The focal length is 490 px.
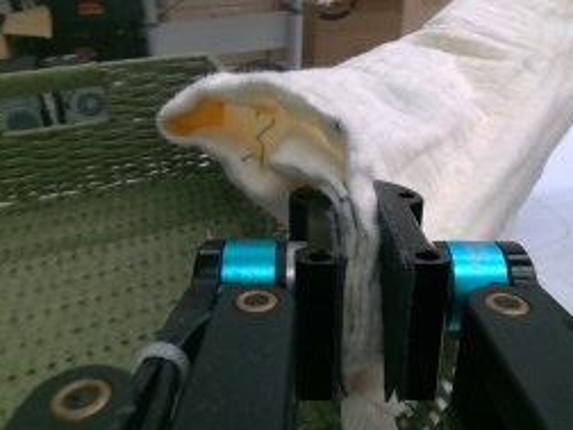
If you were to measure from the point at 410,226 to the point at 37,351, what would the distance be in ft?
0.950

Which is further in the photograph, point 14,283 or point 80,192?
point 80,192

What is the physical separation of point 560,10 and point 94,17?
8.508 feet

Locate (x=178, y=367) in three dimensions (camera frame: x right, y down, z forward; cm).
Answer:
(-1.4, 2.0, 6.5)

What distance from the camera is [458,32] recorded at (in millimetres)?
227

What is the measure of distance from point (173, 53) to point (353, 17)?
977 millimetres

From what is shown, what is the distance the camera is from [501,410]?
0.195 ft

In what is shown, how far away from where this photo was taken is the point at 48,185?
0.429m

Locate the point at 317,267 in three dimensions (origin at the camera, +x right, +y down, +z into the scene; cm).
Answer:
(0.5, 0.8, 7.7)

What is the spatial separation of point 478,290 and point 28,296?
1.110ft

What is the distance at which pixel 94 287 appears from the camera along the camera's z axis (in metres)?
0.348

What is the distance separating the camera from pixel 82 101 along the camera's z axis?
466 mm

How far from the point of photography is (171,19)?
80.60 inches

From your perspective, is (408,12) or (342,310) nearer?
(342,310)

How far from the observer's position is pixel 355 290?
0.294 ft

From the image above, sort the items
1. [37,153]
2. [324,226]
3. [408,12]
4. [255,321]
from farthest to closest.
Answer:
1. [408,12]
2. [37,153]
3. [324,226]
4. [255,321]

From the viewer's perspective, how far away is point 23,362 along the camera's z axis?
29.7 cm

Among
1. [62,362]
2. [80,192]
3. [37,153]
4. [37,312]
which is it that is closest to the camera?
[62,362]

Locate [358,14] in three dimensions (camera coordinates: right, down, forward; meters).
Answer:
(0.356, -0.993, 2.396)

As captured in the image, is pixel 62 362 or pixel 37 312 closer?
pixel 62 362

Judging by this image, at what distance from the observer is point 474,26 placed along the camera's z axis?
0.232 meters

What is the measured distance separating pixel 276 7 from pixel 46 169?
1862mm

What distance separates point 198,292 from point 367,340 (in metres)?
0.031
